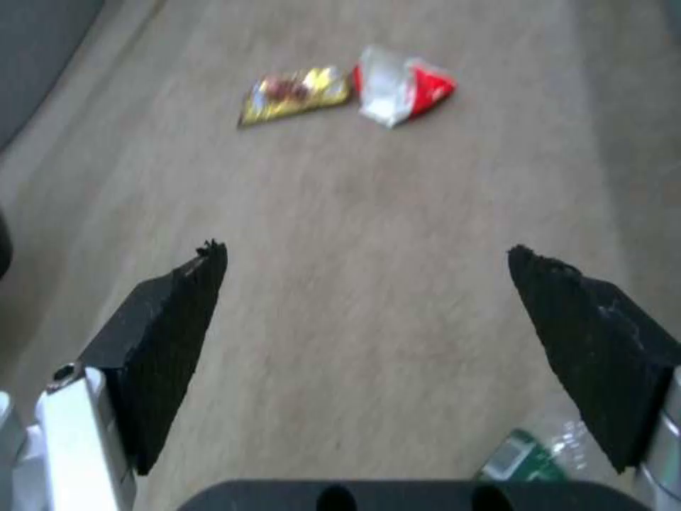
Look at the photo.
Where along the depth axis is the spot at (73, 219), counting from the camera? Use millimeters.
594 millimeters

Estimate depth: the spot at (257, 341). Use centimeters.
41.6 centimeters

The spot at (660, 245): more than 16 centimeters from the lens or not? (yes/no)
yes

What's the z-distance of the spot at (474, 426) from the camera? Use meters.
0.328 meters

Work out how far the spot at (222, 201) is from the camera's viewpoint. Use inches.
21.1 inches

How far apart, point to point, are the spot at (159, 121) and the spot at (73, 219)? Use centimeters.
20.3 centimeters

